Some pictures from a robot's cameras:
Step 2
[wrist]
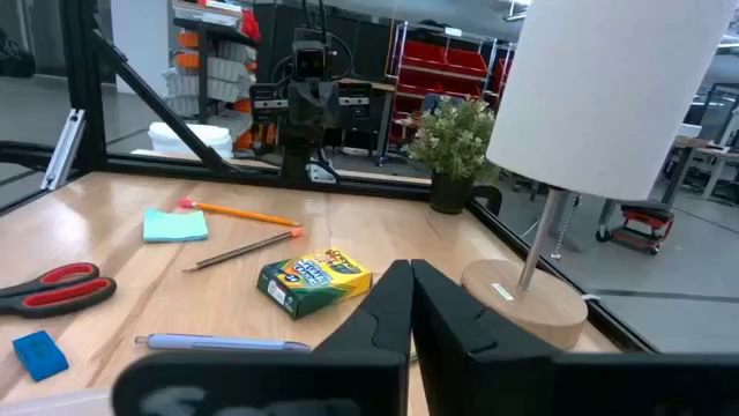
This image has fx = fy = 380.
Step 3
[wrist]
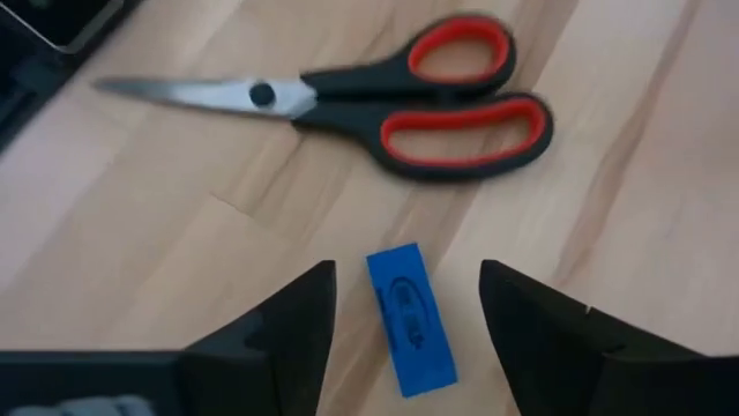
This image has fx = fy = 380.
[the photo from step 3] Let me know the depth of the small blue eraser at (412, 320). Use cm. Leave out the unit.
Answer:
12.7
